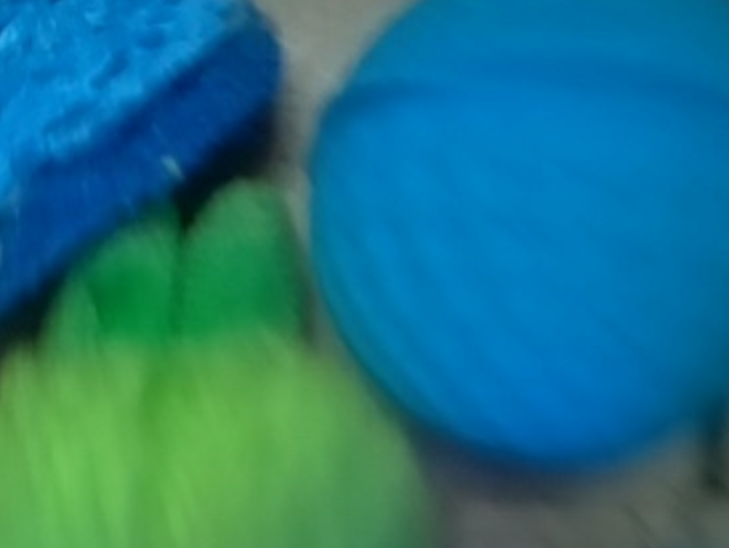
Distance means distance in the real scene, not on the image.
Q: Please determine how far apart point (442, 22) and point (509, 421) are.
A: They're about 3.0 centimeters apart.
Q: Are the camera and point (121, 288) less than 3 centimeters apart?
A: Nope.
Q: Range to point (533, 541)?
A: Close to 9.0 centimeters.
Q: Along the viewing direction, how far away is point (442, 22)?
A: Looks like 6.8 centimeters.
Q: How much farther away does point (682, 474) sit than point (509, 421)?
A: That's about 2.7 centimeters.
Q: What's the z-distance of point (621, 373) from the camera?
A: I'd estimate 6.3 centimeters.
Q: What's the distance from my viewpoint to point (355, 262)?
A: I'd estimate 6.7 centimeters.
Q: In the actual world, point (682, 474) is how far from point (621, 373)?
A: Just about 3.4 centimeters.
